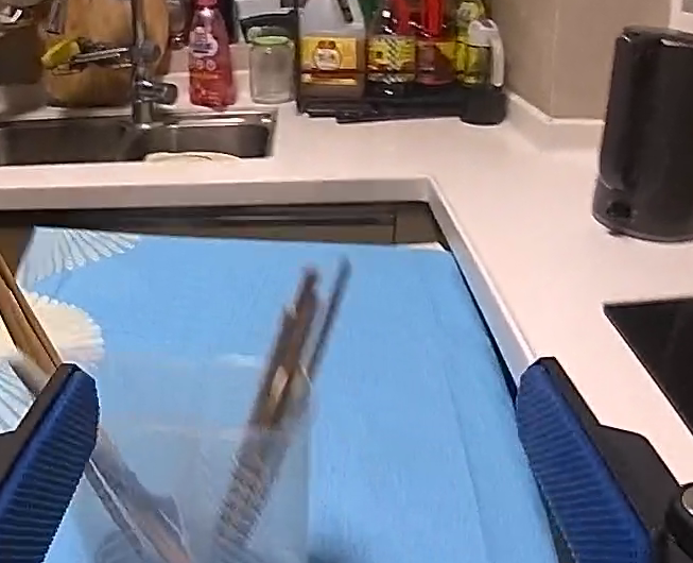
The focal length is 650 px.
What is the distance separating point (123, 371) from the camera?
1.156 ft

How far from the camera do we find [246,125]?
1260 mm

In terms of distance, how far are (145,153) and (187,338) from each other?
2.279ft

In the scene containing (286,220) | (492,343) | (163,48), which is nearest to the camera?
(492,343)

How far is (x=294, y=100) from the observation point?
137.6 cm

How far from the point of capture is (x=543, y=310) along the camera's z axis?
0.59 meters

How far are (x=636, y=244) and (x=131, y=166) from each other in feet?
2.42

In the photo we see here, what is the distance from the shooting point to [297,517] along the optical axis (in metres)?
0.35

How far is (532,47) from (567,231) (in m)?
0.46

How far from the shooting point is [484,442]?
1.670 feet

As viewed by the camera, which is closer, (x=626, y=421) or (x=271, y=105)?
(x=626, y=421)

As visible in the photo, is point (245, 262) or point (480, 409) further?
point (245, 262)

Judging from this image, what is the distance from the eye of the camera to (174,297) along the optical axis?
2.259 ft

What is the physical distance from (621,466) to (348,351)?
20.79 inches

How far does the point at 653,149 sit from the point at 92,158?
0.96 m

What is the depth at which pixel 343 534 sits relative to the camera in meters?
0.42

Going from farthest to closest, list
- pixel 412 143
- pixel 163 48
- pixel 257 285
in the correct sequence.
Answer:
pixel 163 48, pixel 412 143, pixel 257 285

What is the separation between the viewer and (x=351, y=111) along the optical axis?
1.23 metres

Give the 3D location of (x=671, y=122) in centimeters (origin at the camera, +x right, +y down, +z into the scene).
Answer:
(37.1, -16.9, 65.9)

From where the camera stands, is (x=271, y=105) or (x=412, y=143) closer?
(x=412, y=143)

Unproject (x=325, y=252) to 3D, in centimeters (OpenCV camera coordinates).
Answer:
(-2.5, -3.5, 77.2)

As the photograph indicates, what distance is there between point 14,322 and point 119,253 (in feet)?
1.49

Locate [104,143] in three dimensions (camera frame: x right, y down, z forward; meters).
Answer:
(-0.486, -0.270, 1.226)
